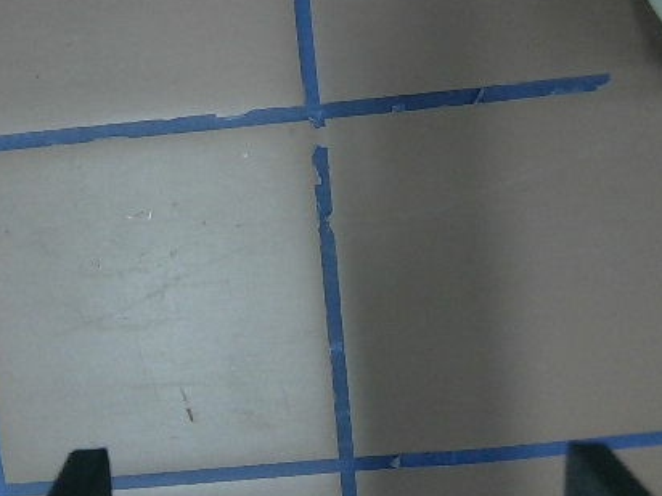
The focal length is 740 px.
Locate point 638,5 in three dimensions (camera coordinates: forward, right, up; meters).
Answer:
(0.463, 0.190, 0.150)

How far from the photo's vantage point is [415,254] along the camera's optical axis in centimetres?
49.2

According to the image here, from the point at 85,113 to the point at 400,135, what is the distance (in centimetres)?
20.3

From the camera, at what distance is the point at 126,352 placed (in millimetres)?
500

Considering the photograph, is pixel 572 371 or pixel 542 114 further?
pixel 572 371

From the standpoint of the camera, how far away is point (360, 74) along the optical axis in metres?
0.47

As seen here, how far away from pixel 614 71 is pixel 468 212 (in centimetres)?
12.6

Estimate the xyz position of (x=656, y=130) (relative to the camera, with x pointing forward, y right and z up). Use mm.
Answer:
(481, 205, 75)

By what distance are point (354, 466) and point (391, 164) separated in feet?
0.68

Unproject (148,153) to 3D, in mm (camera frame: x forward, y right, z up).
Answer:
(472, -118, 61)

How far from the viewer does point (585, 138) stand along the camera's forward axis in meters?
0.48

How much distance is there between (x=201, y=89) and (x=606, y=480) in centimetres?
38.1

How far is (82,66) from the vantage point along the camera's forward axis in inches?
18.06

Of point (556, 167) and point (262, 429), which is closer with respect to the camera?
point (556, 167)

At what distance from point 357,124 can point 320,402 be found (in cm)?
18.8

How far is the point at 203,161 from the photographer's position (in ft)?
1.56

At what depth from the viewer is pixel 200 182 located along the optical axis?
1.565ft

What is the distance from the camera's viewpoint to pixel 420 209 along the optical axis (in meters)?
0.49

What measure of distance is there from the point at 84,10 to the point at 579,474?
41.4cm

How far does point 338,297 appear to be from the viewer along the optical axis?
49.6 centimetres
